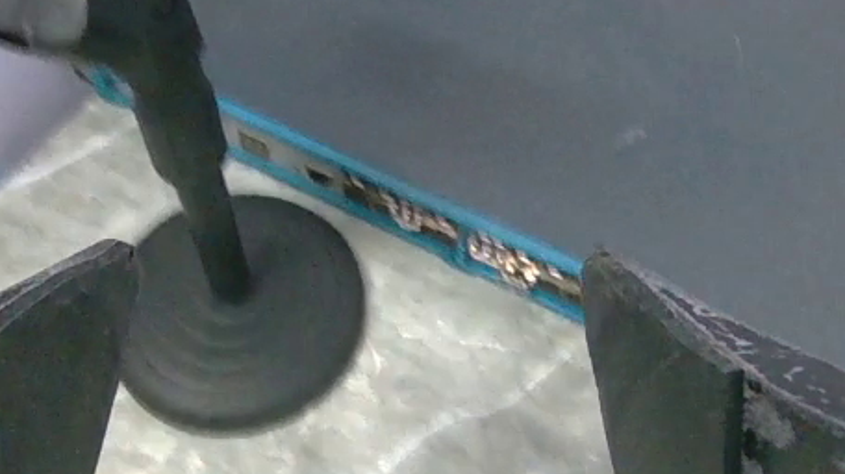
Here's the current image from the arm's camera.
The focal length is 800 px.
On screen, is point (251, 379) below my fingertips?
Yes.
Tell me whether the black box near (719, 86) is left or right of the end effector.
Right.
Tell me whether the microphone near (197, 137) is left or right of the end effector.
Left.
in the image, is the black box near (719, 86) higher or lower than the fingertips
Higher.
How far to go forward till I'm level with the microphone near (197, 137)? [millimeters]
78 mm.
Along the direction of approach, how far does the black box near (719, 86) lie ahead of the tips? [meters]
0.185 m.
